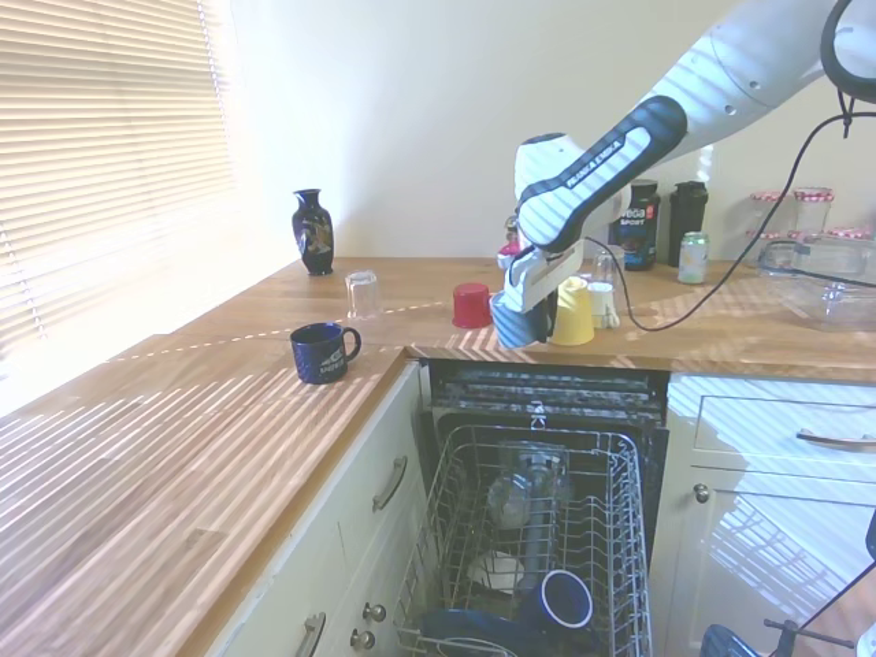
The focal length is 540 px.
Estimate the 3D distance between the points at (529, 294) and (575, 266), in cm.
14.6
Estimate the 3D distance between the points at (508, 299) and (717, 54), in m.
0.434
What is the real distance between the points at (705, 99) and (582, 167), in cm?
14.4
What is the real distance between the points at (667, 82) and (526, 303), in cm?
37.9
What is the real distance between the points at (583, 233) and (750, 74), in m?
0.261
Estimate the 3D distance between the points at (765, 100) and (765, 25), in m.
0.072
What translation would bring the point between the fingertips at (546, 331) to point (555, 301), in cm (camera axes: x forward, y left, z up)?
-3.1, -0.8, 5.3
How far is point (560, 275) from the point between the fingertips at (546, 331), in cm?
11.2
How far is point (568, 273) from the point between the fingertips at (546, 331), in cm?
11.4
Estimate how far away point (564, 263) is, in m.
0.931
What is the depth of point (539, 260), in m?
0.868
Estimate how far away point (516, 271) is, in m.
0.847
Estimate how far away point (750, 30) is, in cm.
51.2
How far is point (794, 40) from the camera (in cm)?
49.4
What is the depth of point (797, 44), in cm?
49.5
